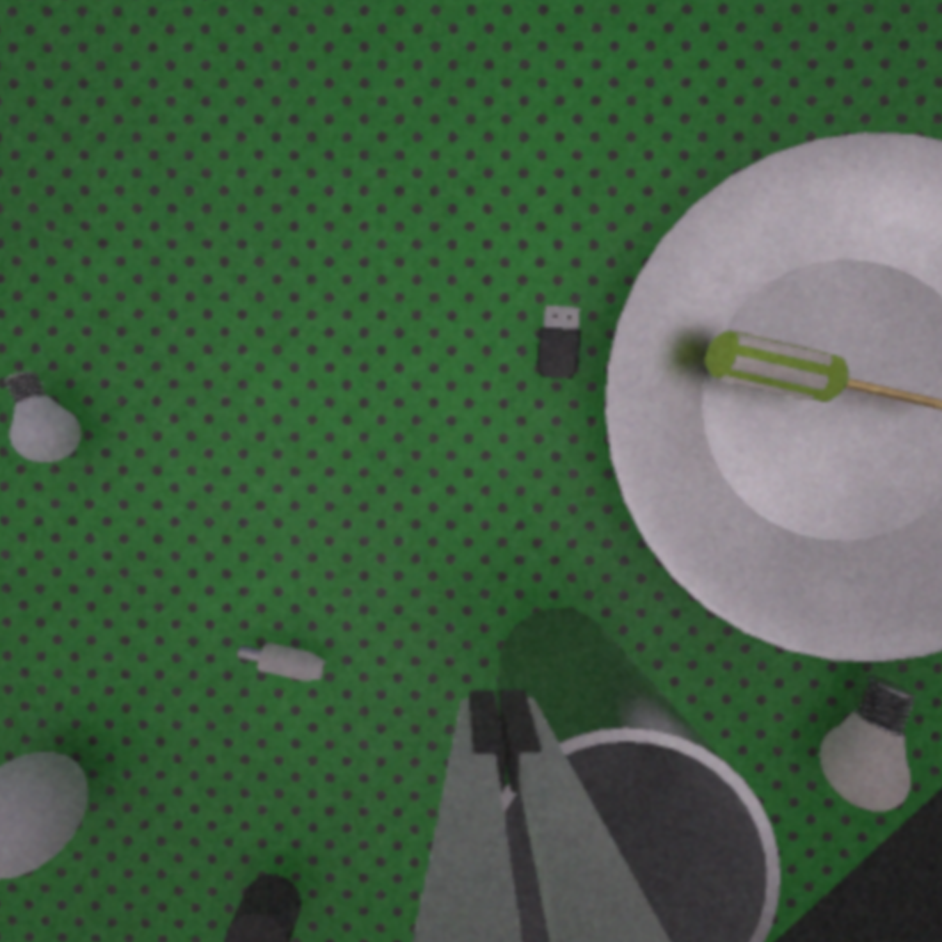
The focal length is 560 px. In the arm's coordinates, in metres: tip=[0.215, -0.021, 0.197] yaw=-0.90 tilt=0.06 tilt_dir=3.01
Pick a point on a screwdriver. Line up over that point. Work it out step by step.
Screwdriver: at (796, 371)
Going straight down, the gripper lands at: (484, 547)
Error right in the picture ~ 0.121 m
Error up in the picture ~ 0.077 m
Picture right, in the arm's axes = (cos(yaw), sin(yaw)) = (cos(-0.90), sin(-0.90)) = (0.622, -0.783)
Picture up, in the arm's axes = (-sin(yaw), cos(yaw)) = (0.783, 0.622)
Move = error right * picture right + error up * picture up = 0.121 * (0.622, -0.783) + 0.077 * (0.783, 0.622) = (0.136, -0.047) m
Goal = tip + move = (0.215, -0.021) + (0.136, -0.047) = (0.351, -0.068) m
Length of the move = sqrt(0.136**2 + (-0.047)**2) = 0.144 m
Lined up before the move (within 0.02 m)? 0.144 >= 0.02, so no
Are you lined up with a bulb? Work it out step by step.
Bulb: at (872, 748)
Going straight down, the gripper lands at: (484, 547)
Error right in the picture ~ 0.154 m
Error up in the picture ~ -0.074 m
Picture right, in the arm's axes = (cos(yaw), sin(yaw)) = (cos(-0.90), sin(-0.90)) = (0.622, -0.783)
Picture up, in the arm's axes = (-sin(yaw), cos(yaw)) = (0.783, 0.622)
Move = error right * picture right + error up * picture up = 0.154 * (0.622, -0.783) + (-0.074) * (0.783, 0.622) = (0.038, -0.167) m
Goal = tip + move = (0.215, -0.021) + (0.038, -0.167) = (0.253, -0.188) m
Length of the move = sqrt(0.038**2 + (-0.167)**2) = 0.171 m
Lined up (within 0.02 m)? 0.171 >= 0.02, so no
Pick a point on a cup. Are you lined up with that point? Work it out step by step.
Cup: at (641, 796)
Going straight down, the gripper lands at: (484, 547)
Error right in the picture ~ 0.053 m
Error up in the picture ~ -0.073 m
Picture right, in the arm's axes = (cos(yaw), sin(yaw)) = (cos(-0.90), sin(-0.90)) = (0.622, -0.783)
Picture up, in the arm's axes = (-sin(yaw), cos(yaw)) = (0.783, 0.622)
Move = error right * picture right + error up * picture up = 0.053 * (0.622, -0.783) + (-0.073) * (0.783, 0.622) = (-0.024, -0.087) m
Goal = tip + move = (0.215, -0.021) + (-0.024, -0.087) = (0.191, -0.108) m
Length of the move = sqrt((-0.024)**2 + (-0.087)**2) = 0.090 m
Lined up (within 0.02 m)? 0.090 >= 0.02, so no
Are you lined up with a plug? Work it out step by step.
Plug: at (559, 344)
Going straight down, the gripper lands at: (484, 547)
Error right in the picture ~ 0.031 m
Error up in the picture ~ 0.089 m
Picture right, in the arm's axes = (cos(yaw), sin(yaw)) = (cos(-0.90), sin(-0.90)) = (0.622, -0.783)
Picture up, in the arm's axes = (-sin(yaw), cos(yaw)) = (0.783, 0.622)
Move = error right * picture right + error up * picture up = 0.031 * (0.622, -0.783) + 0.089 * (0.783, 0.622) = (0.089, 0.031) m
Goal = tip + move = (0.215, -0.021) + (0.089, 0.031) = (0.304, 0.010) m
Length of the move = sqrt(0.089**2 + 0.031**2) = 0.094 m
Lined up (within 0.02 m)? 0.094 >= 0.02, so no
